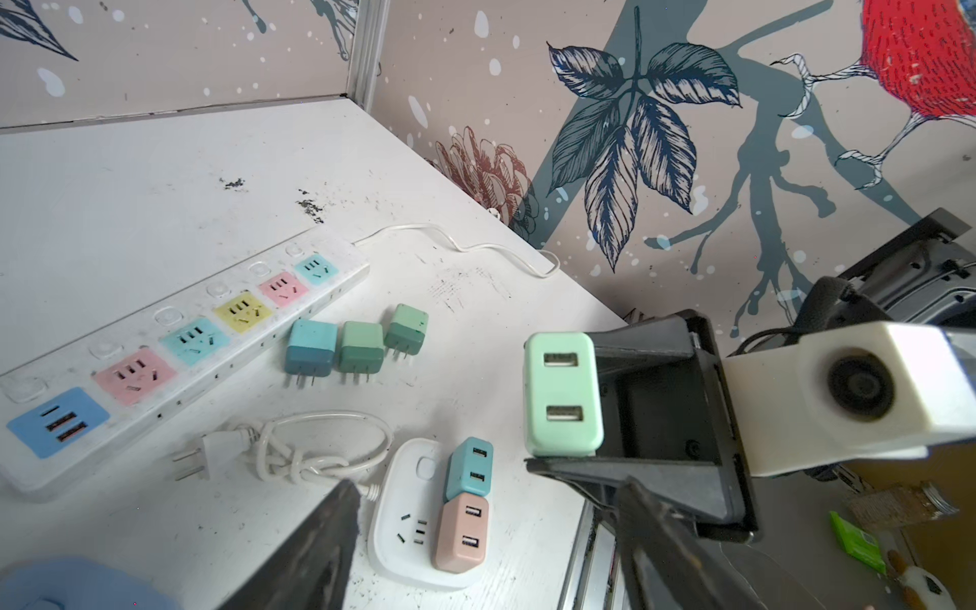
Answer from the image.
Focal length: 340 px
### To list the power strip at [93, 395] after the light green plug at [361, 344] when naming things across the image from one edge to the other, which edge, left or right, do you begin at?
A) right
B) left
A

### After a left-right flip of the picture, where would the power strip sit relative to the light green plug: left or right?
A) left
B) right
B

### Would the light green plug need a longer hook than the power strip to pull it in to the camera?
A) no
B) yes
B

